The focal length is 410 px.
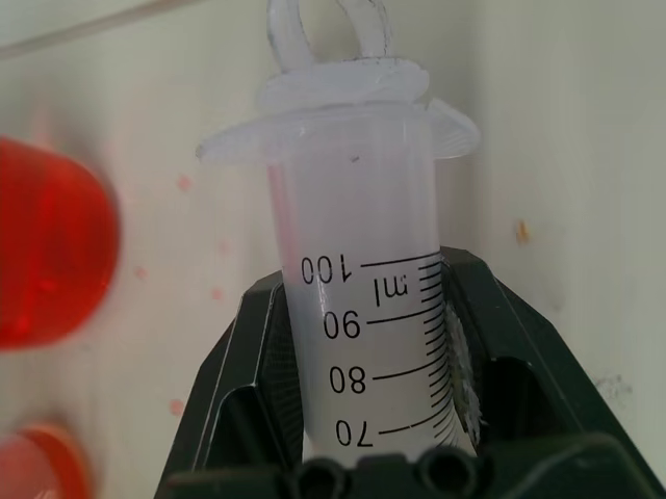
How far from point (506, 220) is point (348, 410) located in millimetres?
60

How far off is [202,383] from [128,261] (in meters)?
0.09

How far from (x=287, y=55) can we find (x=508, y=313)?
0.211 feet

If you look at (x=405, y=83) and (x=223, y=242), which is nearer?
(x=405, y=83)

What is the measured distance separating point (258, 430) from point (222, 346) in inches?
0.59

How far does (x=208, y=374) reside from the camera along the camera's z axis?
65mm

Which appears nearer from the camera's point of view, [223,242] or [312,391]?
[312,391]

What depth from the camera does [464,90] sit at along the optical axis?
0.340ft

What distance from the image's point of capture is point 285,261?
0.08 m

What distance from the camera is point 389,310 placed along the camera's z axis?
0.244 feet

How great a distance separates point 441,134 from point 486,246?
0.03 metres

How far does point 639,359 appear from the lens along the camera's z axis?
9.3cm

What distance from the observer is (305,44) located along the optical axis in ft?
0.28

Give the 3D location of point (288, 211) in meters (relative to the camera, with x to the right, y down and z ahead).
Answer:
(-0.007, -0.007, 0.079)

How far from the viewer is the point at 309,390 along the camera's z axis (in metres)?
0.08

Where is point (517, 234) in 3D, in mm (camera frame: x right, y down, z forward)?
(47, -3, 101)

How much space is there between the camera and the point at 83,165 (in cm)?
14.7

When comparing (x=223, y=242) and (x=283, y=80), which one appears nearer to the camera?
(x=283, y=80)

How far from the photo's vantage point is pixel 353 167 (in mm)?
73

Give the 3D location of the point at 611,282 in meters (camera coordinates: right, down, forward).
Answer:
(0.066, 0.008, 0.095)

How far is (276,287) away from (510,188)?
0.06 meters
